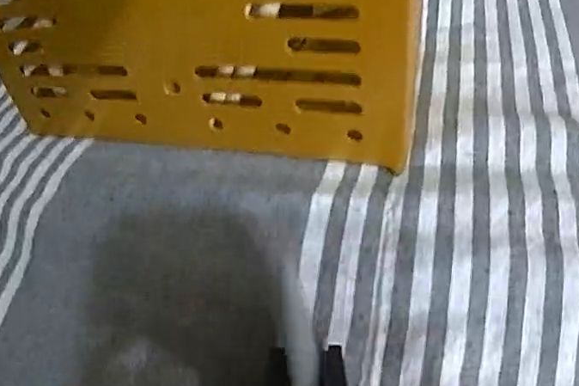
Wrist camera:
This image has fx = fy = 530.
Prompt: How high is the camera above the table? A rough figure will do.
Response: 13 cm

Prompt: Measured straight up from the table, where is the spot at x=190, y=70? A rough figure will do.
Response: 3 cm

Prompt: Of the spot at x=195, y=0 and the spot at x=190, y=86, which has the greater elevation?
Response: the spot at x=195, y=0

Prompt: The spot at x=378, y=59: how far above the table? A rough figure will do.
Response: 4 cm

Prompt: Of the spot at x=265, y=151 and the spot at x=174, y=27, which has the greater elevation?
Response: the spot at x=174, y=27

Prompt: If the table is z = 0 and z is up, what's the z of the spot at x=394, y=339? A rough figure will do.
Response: 0 cm

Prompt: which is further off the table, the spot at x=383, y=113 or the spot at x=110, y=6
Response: the spot at x=110, y=6

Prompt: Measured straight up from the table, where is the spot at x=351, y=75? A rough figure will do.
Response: 3 cm

